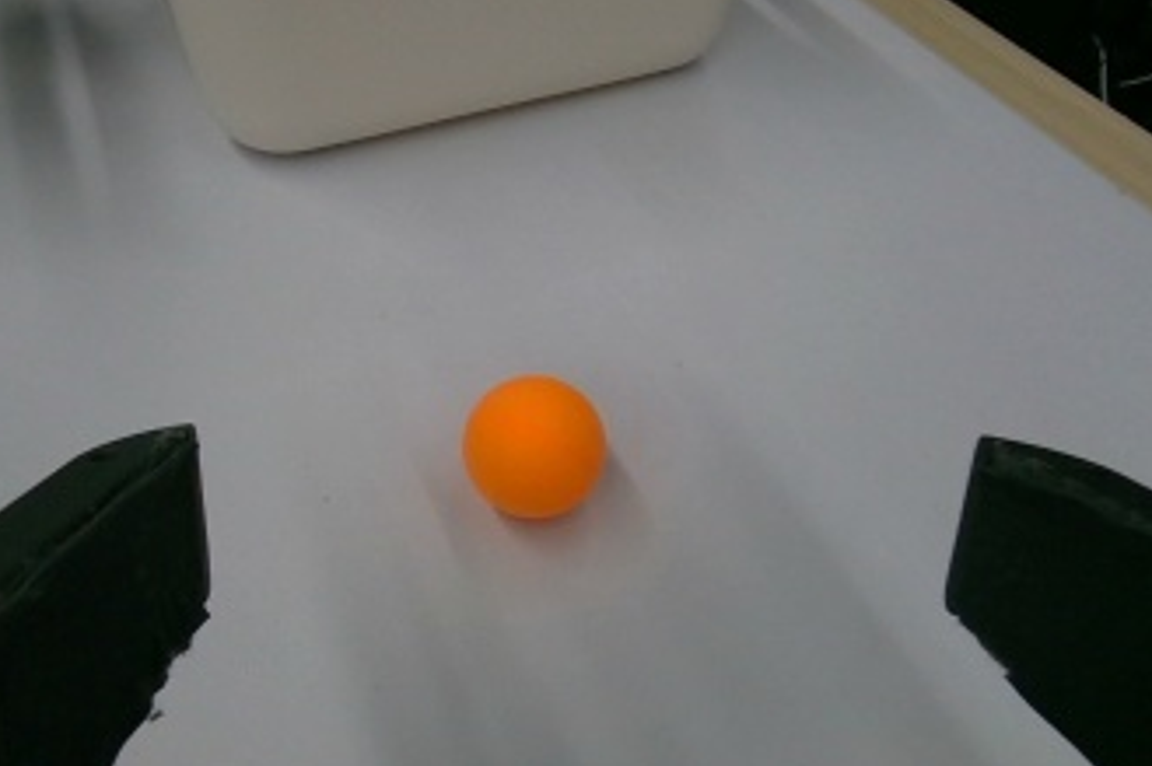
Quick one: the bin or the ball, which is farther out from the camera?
the bin
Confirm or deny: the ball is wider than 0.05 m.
No.
